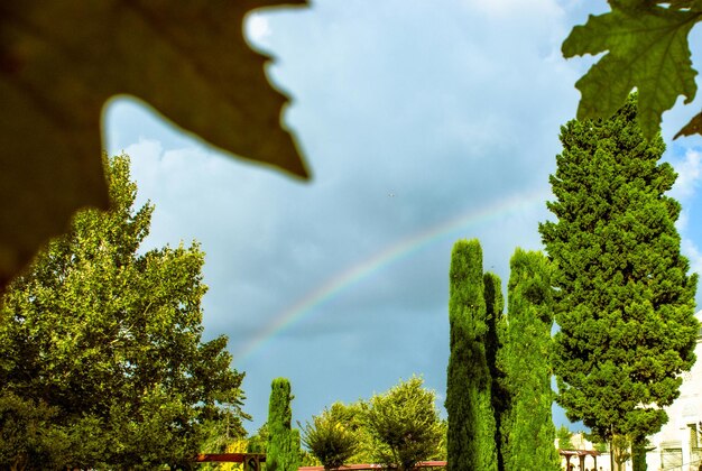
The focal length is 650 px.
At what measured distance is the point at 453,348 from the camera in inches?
542

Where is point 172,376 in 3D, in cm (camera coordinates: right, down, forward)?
(-468, 368, 1689)

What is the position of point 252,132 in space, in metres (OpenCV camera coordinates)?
(-0.03, -0.03, 0.21)

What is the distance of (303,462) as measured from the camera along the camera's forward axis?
74.6 ft

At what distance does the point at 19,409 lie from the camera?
39.1 ft

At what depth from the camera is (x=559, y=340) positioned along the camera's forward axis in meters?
16.4

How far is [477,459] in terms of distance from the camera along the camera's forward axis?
12.7m

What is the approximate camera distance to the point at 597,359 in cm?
1578

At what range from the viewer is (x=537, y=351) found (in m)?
14.5

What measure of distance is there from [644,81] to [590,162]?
56.6 feet

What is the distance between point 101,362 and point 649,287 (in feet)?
43.6

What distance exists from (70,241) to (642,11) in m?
17.2

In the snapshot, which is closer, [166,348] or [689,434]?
[166,348]

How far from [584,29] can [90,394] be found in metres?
16.7

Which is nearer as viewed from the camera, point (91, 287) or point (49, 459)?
point (49, 459)

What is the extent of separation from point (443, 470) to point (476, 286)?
913 cm

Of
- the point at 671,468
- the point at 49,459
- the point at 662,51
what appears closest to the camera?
the point at 662,51

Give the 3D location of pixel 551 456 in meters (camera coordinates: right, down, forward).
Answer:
(4.22, 4.67, 13.62)

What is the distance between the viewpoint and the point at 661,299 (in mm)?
16062

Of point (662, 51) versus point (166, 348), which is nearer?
point (662, 51)

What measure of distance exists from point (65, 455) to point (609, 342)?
489 inches

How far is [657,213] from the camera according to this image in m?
16.1

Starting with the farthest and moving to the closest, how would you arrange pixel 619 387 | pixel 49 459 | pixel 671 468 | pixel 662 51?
pixel 671 468 > pixel 619 387 > pixel 49 459 > pixel 662 51
